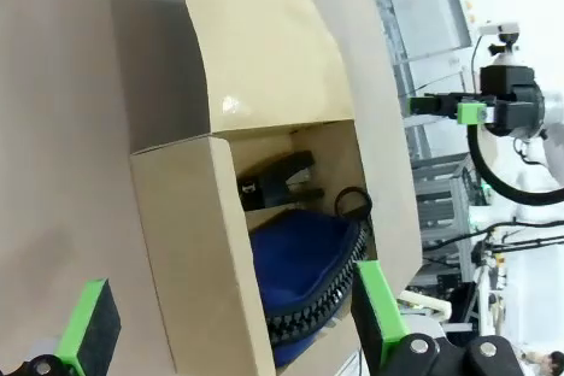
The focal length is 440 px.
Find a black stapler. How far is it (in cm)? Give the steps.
Location: (277, 183)
Endpoints: (272, 159), (284, 204)
Apparent span = sqrt((284 - 272)^2 + (204 - 159)^2) = 47 px
Physical span: about 4.8 cm
Depth = focal length * physical span / apparent span = 440 * 4.8 / 47 = 44.9 cm
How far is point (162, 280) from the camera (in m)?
0.319
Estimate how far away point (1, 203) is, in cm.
24.1
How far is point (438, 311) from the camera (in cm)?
122.0
